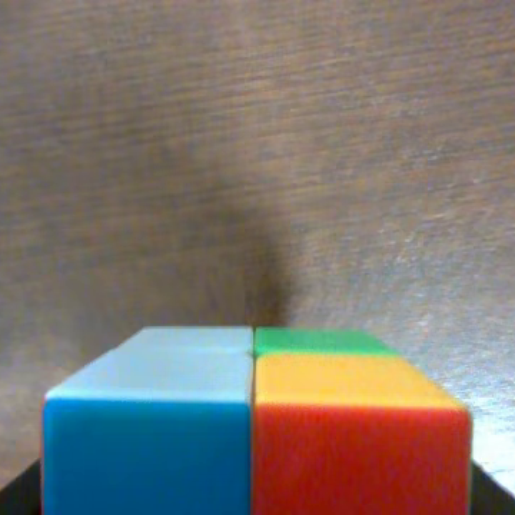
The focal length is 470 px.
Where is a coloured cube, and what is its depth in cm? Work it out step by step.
Pixel: (252, 421)
Opposite edges: (42, 420), (471, 420)
Size in pixels = 471 − 42 = 429 px
True size ≈ 5.5 cm
Distance = focal length × true size / size in pixels = 470 × 5.5 / 429 = 6.0 cm
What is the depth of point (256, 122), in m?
0.131
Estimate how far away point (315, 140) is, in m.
0.131
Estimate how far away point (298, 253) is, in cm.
13.1
